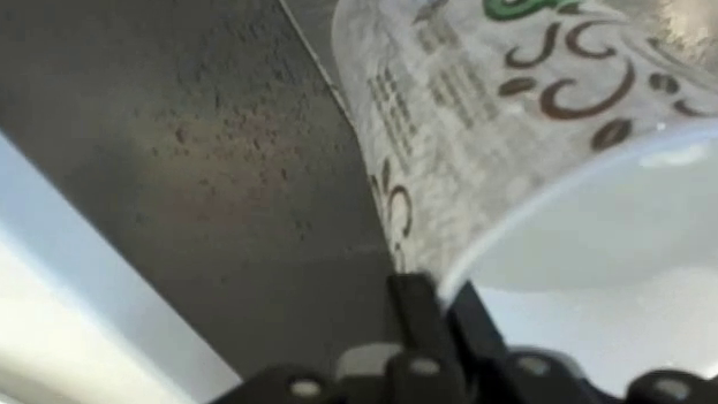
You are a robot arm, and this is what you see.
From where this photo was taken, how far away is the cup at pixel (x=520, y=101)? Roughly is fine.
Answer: 6 in.
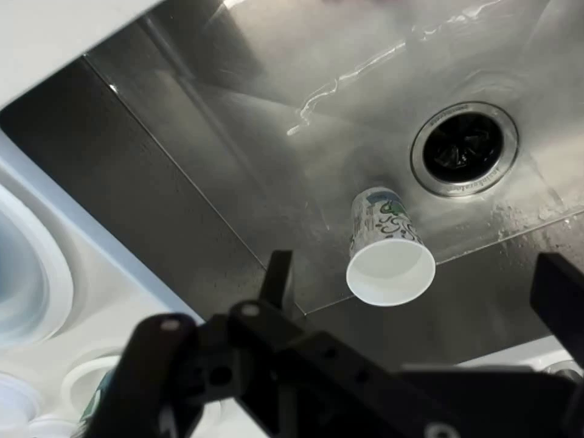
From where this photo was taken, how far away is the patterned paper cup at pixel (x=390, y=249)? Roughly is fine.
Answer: 16 in.
